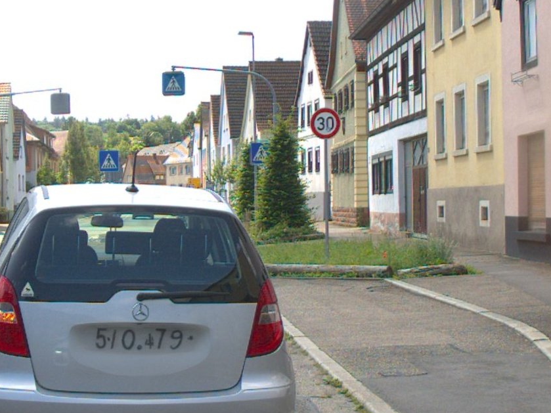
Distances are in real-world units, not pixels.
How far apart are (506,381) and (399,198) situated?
2660cm

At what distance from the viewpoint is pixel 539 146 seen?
70.0ft

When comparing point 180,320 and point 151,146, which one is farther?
point 151,146

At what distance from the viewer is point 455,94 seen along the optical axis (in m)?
27.8

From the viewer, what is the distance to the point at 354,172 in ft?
147

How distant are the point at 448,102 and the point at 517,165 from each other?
21.6 ft

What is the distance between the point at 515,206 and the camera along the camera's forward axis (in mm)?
22291

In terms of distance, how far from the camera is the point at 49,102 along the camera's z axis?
144 ft

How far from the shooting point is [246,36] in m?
46.5

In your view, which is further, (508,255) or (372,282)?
(508,255)

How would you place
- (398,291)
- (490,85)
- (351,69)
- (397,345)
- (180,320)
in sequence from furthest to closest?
(351,69)
(490,85)
(398,291)
(397,345)
(180,320)

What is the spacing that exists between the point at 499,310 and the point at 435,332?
5.87ft

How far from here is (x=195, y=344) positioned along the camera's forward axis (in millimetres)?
5387

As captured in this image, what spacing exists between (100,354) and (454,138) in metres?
23.4

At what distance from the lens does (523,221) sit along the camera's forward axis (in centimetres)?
2215

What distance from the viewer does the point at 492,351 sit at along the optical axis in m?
10.6

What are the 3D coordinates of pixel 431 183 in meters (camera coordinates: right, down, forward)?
(4.37, -0.62, 30.78)

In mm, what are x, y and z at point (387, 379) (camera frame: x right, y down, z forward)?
(935, 1391, 9103)

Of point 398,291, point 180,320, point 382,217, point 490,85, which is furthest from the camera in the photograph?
point 382,217

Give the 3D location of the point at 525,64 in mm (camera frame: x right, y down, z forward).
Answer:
(4877, -2677, 21609)

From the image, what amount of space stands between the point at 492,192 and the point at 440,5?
7.19 meters

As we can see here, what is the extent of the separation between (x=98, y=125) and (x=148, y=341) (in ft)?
112

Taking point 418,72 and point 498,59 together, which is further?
point 418,72
